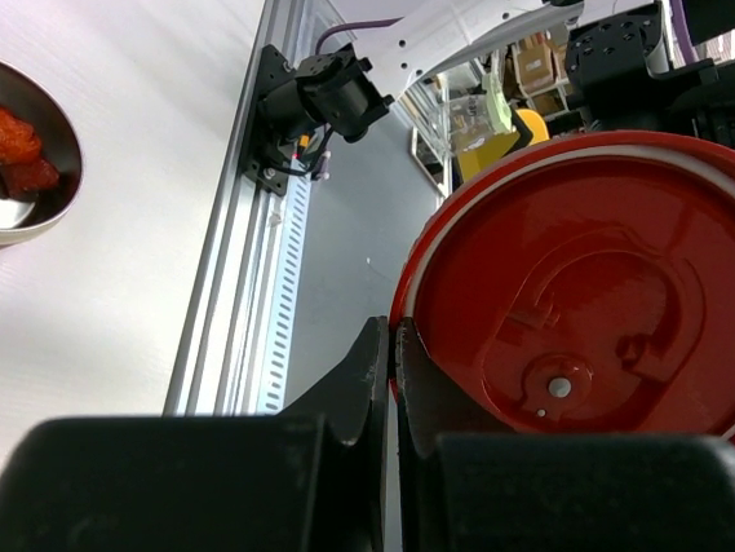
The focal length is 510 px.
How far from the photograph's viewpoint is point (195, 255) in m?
0.48

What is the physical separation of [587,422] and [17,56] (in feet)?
1.44

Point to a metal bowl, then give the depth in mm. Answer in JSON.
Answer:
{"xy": [70, 149], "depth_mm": 341}

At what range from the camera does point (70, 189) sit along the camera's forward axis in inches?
13.42

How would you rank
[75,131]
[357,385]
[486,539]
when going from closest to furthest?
[486,539] < [357,385] < [75,131]

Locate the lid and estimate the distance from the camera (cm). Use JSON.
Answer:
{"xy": [600, 304], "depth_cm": 15.0}

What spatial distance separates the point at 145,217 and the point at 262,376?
192 mm

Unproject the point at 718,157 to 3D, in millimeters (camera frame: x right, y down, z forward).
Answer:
(88, -30, 121)

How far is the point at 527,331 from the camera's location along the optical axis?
0.15 m

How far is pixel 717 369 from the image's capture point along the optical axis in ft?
0.49

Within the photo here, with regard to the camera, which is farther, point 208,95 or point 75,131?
point 208,95

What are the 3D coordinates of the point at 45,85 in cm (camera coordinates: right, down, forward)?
(-24.4, -14.4, 38.5)

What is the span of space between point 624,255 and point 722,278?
29 millimetres

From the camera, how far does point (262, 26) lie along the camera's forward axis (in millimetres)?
646

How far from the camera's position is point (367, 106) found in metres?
0.54

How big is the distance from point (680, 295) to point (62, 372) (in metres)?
0.38

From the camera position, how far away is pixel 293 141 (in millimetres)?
620

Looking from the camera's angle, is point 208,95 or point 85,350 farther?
point 208,95

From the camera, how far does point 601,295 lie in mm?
149
